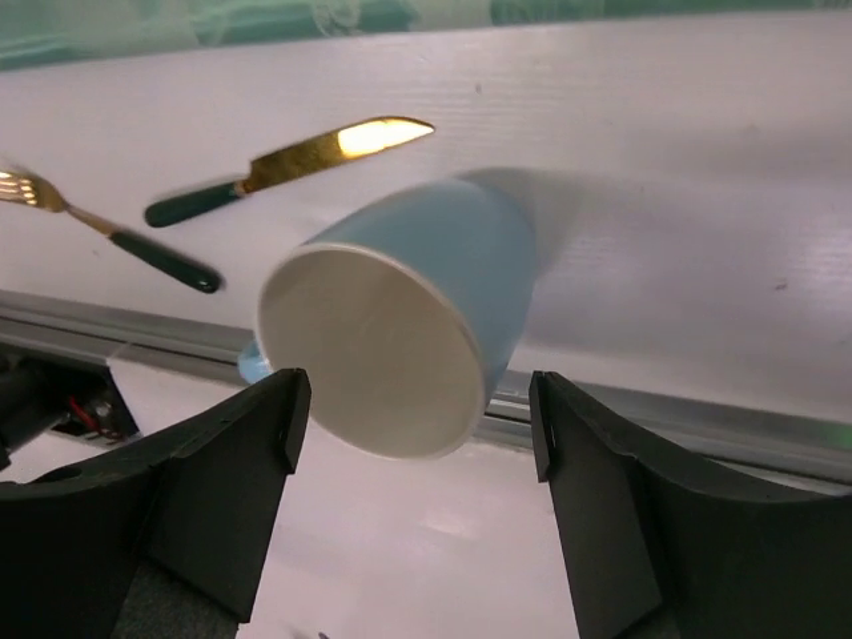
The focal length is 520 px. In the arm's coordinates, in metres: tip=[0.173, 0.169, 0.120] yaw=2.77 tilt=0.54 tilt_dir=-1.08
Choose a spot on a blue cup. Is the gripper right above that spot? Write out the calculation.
Blue cup: at (397, 306)
Spot straight below the gripper: (523, 251)
Offset right in the image ≈ -0.036 m
Offset up in the image ≈ -0.012 m
Image right, in the arm's axes = (cos(yaw), sin(yaw)) = (cos(2.77), sin(2.77)) = (-0.932, 0.363)
Image up, in the arm's axes = (-sin(yaw), cos(yaw)) = (-0.363, -0.932)
Move = offset right × image right + offset up × image up = -0.036 × (-0.932, 0.363) + (-0.012) × (-0.363, -0.932) = (0.038, -0.002) m
Target = tip + move = (0.173, 0.169) + (0.038, -0.002) = (0.211, 0.167) m
Length of the move = √(0.038² + (-0.002)²) = 0.038 m
Lined up (within 0.02 m)? 0.038 ≥ 0.02, so no
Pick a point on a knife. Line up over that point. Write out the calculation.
Knife: at (344, 145)
Spot straight below the gripper: (523, 251)
Offset right in the image ≈ -0.090 m
Offset up in the image ≈ 0.037 m
Image right, in the arm's axes = (cos(yaw), sin(yaw)) = (cos(2.77), sin(2.77)) = (-0.932, 0.363)
Image up, in the arm's axes = (-sin(yaw), cos(yaw)) = (-0.363, -0.932)
Move = offset right × image right + offset up × image up = -0.090 × (-0.932, 0.363) + 0.037 × (-0.363, -0.932) = (0.070, -0.067) m
Target = tip + move = (0.173, 0.169) + (0.070, -0.067) = (0.243, 0.102) m
Length of the move = √(0.070² + (-0.067)²) = 0.097 m
Lined up before the move (within 0.02 m)? 0.097 ≥ 0.02, so no
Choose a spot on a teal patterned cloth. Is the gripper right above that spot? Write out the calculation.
Teal patterned cloth: at (43, 32)
Spot straight below the gripper: (523, 251)
Offset right in the image ≈ -0.267 m
Offset up in the image ≈ 0.083 m
Image right, in the arm's axes = (cos(yaw), sin(yaw)) = (cos(2.77), sin(2.77)) = (-0.932, 0.363)
Image up, in the arm's axes = (-sin(yaw), cos(yaw)) = (-0.363, -0.932)
Move = offset right × image right + offset up × image up = -0.267 × (-0.932, 0.363) + 0.083 × (-0.363, -0.932) = (0.219, -0.174) m
Target = tip + move = (0.173, 0.169) + (0.219, -0.174) = (0.392, -0.005) m
Length of the move = √(0.219² + (-0.174)²) = 0.280 m
Lined up (within 0.02 m)? 0.280 ≥ 0.02, so no
